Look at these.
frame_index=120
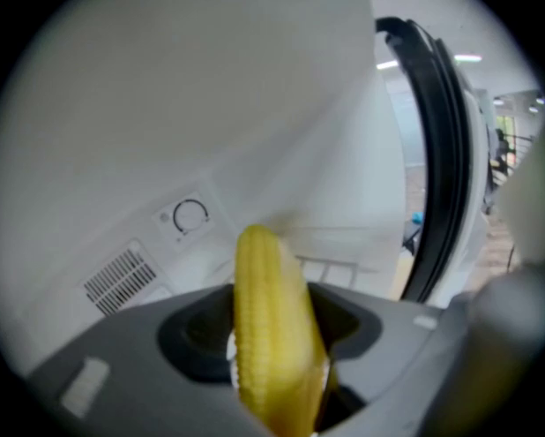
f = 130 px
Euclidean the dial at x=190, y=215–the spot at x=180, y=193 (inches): 1
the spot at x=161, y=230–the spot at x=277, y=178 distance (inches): 5
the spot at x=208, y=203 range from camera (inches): 6
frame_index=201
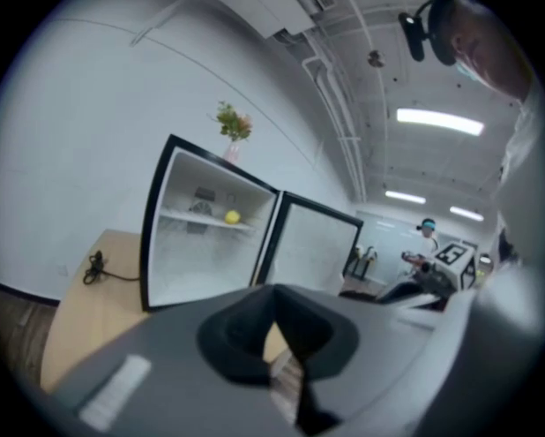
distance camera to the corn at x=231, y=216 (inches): 17
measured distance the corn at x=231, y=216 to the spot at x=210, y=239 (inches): 8
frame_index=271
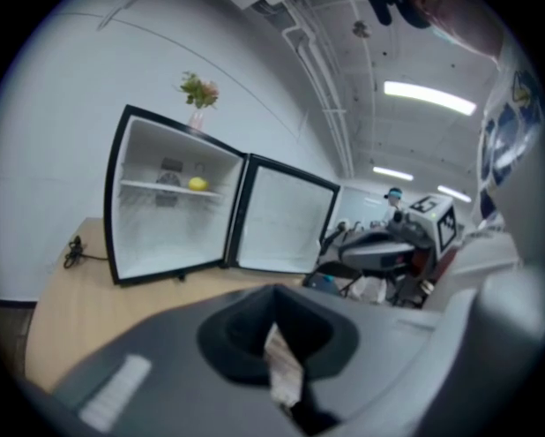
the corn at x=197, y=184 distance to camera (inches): 16
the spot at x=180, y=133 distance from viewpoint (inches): 11
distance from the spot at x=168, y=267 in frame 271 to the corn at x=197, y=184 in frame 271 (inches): 11
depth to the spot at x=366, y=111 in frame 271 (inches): 82
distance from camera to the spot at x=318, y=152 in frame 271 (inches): 102
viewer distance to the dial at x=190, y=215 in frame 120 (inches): 5
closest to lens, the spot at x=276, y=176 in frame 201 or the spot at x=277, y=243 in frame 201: spot at x=277, y=243 in frame 201
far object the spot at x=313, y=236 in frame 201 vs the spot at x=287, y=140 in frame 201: spot at x=287, y=140 in frame 201
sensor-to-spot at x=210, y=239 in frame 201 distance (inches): 22
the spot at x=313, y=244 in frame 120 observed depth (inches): 6
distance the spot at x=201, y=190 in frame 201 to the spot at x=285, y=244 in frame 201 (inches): 15
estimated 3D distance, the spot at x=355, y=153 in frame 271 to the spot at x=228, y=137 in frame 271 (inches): 158
